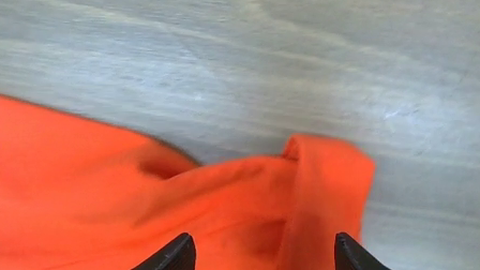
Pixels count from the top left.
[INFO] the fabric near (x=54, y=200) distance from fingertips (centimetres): 12.7
